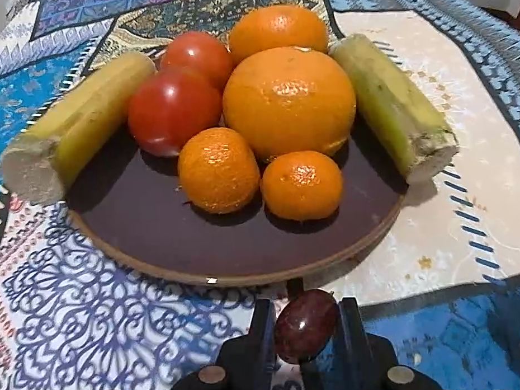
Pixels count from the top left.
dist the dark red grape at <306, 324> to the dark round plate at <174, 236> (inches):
3
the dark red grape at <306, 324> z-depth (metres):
0.11
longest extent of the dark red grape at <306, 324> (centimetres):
3
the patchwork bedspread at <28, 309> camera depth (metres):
0.12
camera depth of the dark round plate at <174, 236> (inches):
6
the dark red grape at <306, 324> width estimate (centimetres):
2
